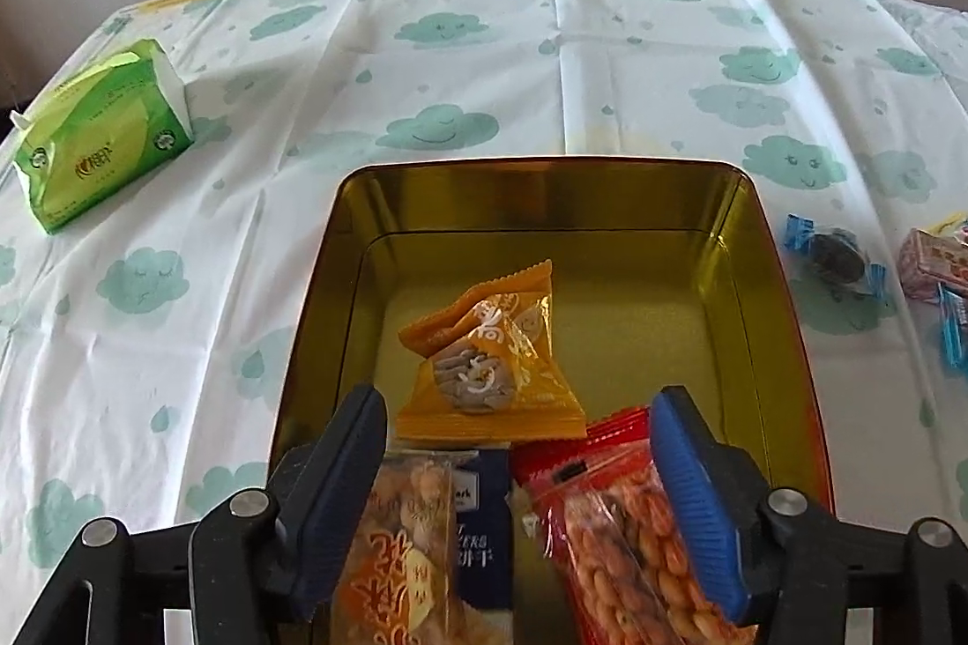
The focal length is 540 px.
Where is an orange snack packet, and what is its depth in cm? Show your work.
Pixel: (489, 381)
Endpoints: (461, 295), (494, 442)
Apparent size = √((494 − 461)² + (442 − 295)²) = 151 px
True size ≈ 5.6 cm
Depth = focal length × true size / apparent size = 540 × 5.6 / 151 = 20.0 cm
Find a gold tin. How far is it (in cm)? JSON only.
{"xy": [671, 289], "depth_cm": 24.6}
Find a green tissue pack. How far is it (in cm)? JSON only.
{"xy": [107, 126], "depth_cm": 27.5}
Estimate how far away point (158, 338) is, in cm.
23.6
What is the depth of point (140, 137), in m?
0.289
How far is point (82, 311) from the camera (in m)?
0.245
